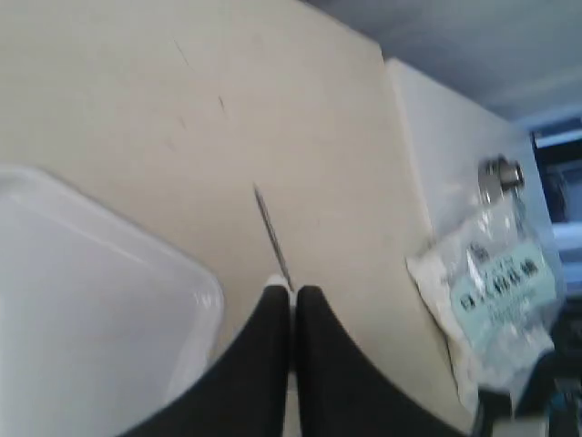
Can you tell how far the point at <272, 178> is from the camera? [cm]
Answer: The depth is 46.1 centimetres.
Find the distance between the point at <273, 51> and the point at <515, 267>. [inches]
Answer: Roughly 19.2 inches.
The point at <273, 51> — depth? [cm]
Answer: That's 52.3 centimetres.
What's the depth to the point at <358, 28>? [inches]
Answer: Depth: 34.3 inches.
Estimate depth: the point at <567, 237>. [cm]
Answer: 345.5 centimetres, roughly.
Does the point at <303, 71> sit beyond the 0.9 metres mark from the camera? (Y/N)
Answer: N
